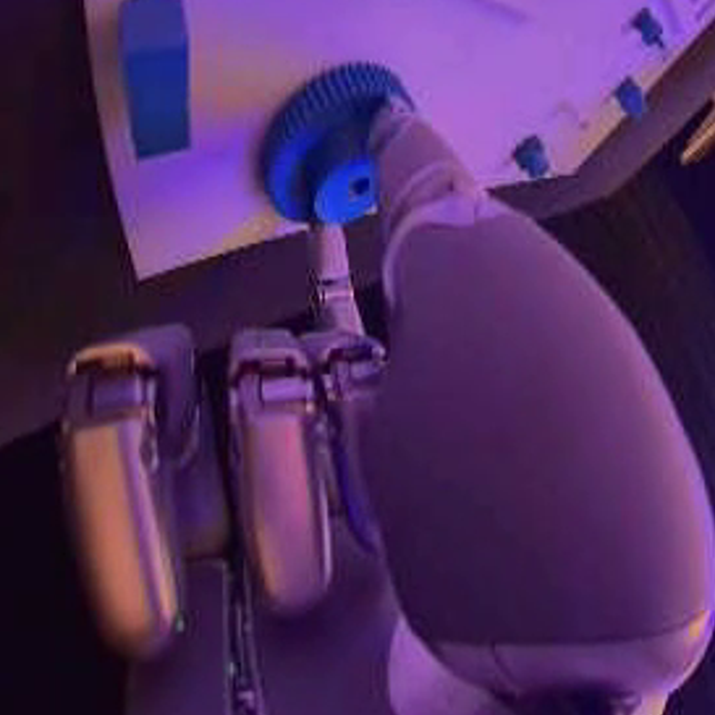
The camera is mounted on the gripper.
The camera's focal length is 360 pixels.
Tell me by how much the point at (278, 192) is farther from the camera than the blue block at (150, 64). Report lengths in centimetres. 7.0
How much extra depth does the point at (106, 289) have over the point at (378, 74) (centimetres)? 3.5
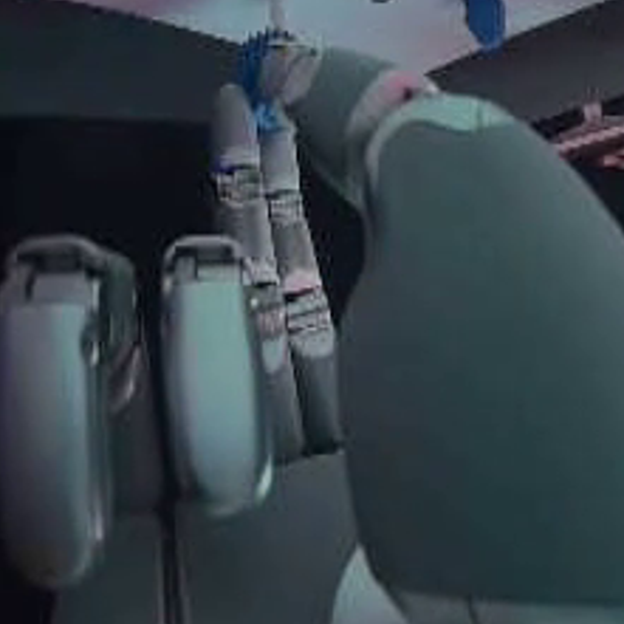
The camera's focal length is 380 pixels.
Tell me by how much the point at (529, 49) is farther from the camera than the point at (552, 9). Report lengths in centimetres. 6.1
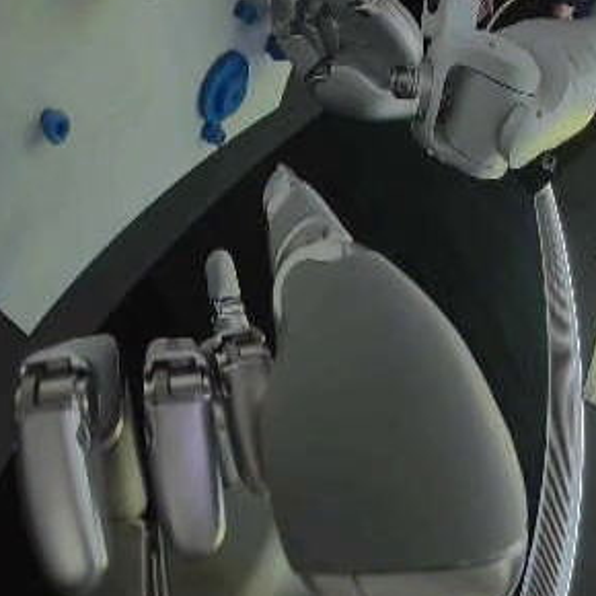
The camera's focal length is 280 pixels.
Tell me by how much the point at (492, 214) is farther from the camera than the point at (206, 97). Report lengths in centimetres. 117.3
